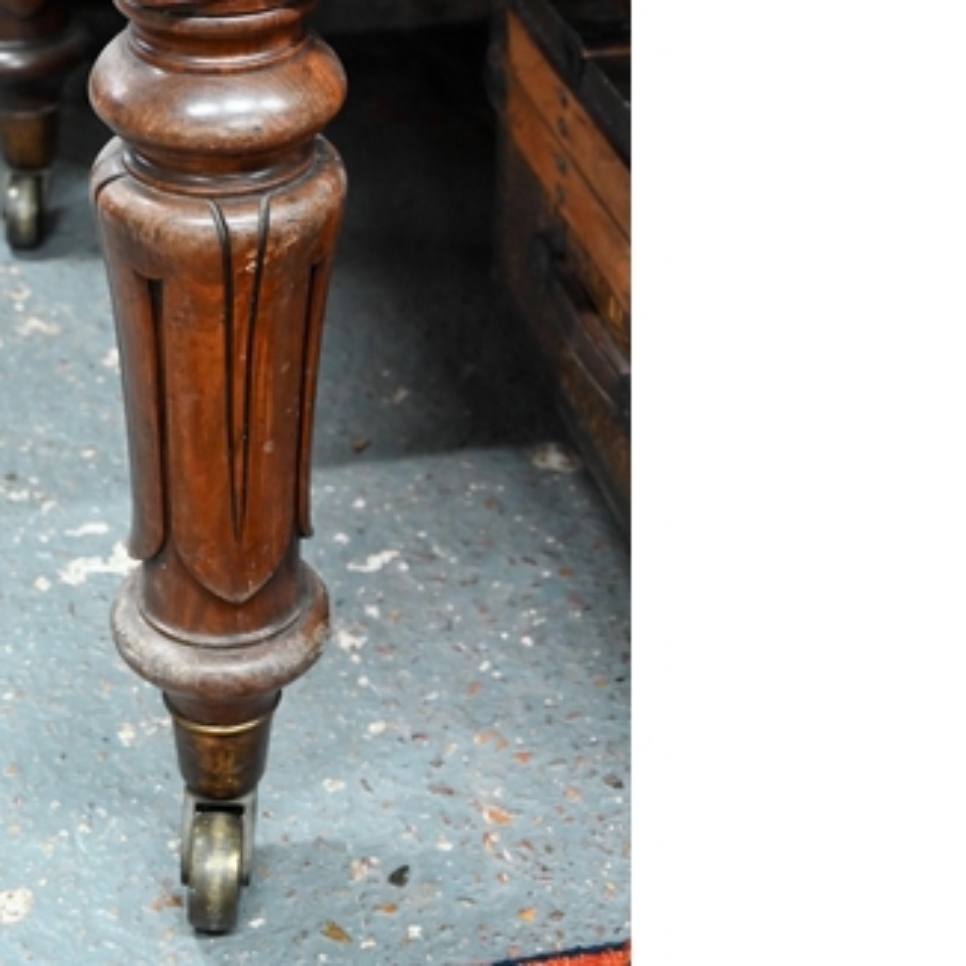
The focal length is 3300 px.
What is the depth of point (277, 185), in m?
1.601
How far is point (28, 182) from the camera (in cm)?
251.0
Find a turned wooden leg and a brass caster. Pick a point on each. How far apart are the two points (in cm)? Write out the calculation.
Turned wooden leg: pixel (217, 380), depth ≈ 162.9 cm
Brass caster: pixel (217, 860), depth ≈ 177.2 cm
Gap across the image ≈ 26.5 cm
Depth gap = 177.2 − 162.9 = 14.3 cm
Straight-line distance = √(gap across the image² + depth gap²) = √(26.5² + 14.3²) = 30.1 cm
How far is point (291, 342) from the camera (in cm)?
163.7
